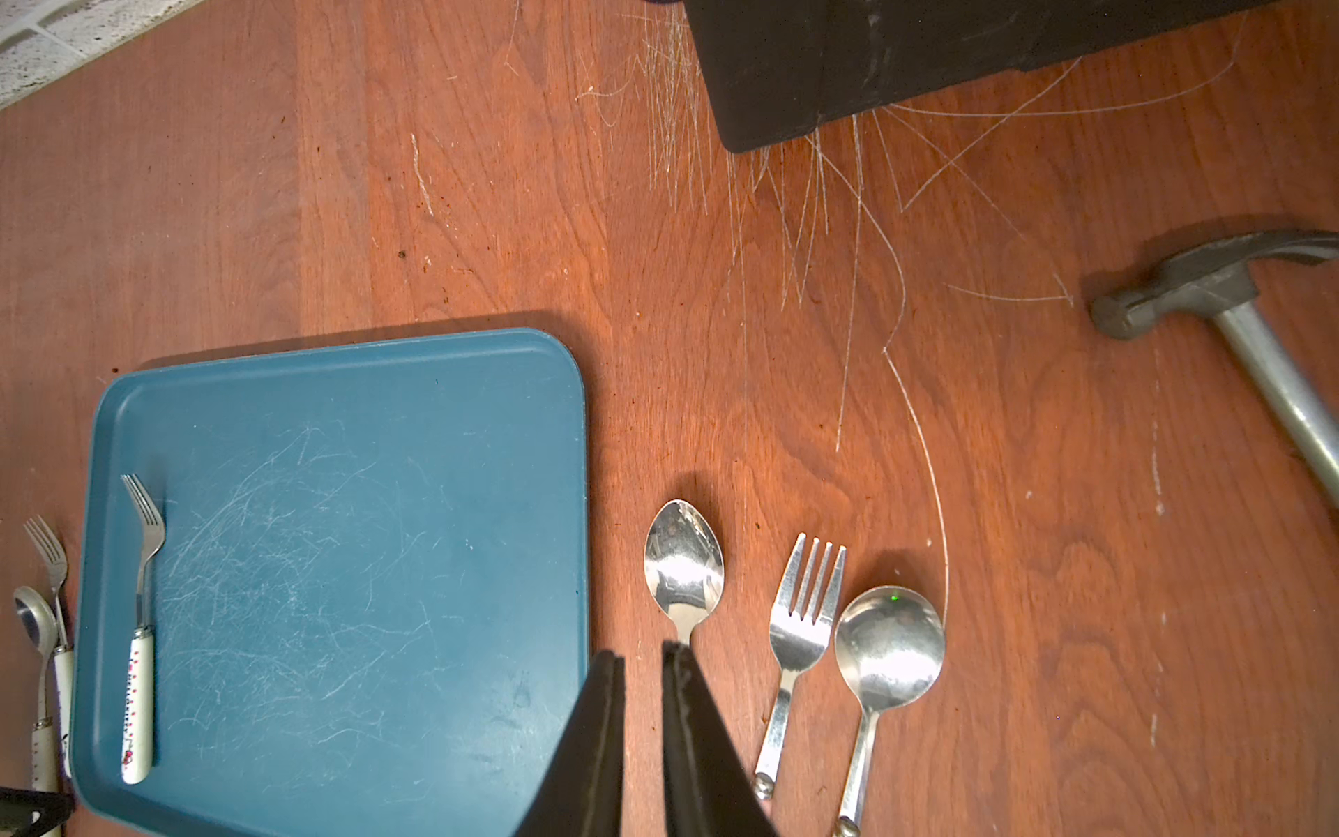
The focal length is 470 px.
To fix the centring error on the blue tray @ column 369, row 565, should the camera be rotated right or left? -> Left
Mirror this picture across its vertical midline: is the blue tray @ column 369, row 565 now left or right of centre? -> Right
